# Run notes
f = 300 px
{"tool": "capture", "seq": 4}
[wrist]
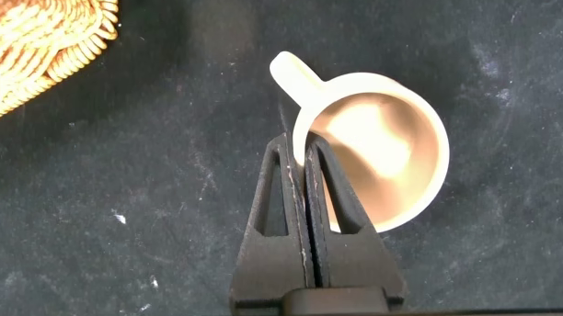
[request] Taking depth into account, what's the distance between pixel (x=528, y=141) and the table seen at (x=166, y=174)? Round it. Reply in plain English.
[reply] Around 7 inches, point to point.
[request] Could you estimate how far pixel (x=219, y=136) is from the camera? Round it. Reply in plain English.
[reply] Around 5 inches.
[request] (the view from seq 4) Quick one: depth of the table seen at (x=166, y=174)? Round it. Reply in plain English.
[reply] 5 inches from the camera.
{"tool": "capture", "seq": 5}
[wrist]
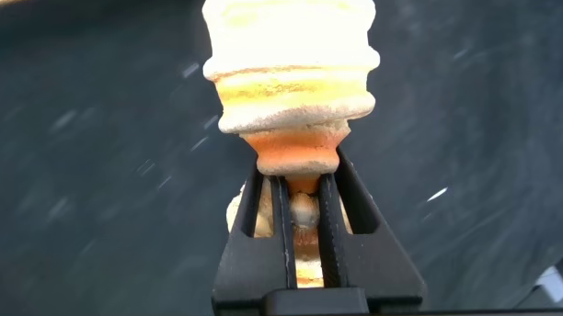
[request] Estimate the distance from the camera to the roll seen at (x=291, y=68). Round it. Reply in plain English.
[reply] 3 inches.
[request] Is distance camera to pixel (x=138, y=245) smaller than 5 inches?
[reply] no
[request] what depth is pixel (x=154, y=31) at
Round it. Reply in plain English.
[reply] It's 7 inches away.
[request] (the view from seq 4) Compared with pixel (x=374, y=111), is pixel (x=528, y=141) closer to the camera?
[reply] no
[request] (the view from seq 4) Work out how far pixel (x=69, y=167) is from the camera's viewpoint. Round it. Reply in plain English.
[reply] Around 5 inches.
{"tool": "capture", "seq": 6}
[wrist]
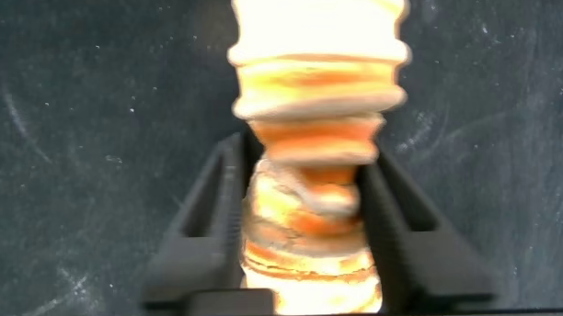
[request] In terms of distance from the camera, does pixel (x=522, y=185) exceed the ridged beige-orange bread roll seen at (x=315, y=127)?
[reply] yes
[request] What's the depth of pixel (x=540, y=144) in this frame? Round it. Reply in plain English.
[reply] That's 8 inches.
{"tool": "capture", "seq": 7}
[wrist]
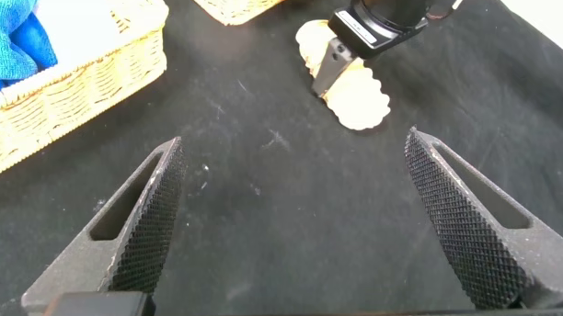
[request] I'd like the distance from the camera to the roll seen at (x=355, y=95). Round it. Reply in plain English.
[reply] 13 inches or so.
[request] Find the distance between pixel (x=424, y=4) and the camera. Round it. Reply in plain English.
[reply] 10 inches.
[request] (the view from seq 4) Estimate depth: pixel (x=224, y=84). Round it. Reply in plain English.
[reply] It's about 5 inches away.
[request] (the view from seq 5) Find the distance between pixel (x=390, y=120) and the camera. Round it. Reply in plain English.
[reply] 10 inches, roughly.
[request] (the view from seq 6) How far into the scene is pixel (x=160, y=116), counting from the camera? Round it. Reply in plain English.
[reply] About 4 inches from the camera.
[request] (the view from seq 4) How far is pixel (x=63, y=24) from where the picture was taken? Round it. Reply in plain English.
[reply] 4 inches.
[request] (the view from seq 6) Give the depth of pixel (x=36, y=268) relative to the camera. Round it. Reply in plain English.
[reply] About 4 inches.
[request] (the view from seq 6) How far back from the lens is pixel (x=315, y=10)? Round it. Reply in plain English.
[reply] Estimated at 3 inches.
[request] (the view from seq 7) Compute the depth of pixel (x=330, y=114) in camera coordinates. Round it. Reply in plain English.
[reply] 13 inches or so.
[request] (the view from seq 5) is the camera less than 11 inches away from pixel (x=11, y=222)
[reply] yes
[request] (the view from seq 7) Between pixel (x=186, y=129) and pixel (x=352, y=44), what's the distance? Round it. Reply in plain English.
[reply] Just about 7 inches.
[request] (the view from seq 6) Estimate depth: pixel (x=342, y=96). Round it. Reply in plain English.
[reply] Depth: 3 inches.
